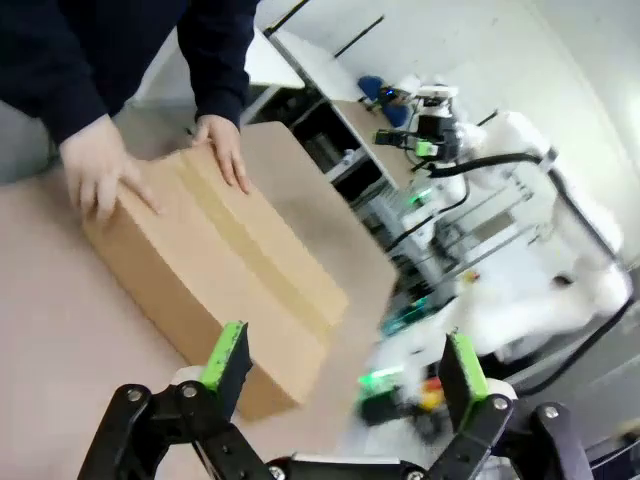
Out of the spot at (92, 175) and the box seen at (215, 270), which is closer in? The spot at (92, 175).
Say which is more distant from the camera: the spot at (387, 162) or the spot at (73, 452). The spot at (387, 162).
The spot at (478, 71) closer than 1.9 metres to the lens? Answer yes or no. No.
